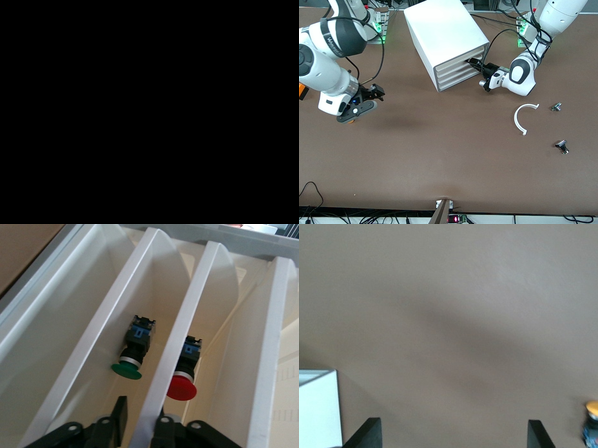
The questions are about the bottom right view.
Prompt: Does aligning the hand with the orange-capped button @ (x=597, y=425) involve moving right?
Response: Yes.

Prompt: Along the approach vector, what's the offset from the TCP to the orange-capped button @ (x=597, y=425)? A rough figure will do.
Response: That'd be 25 centimeters.

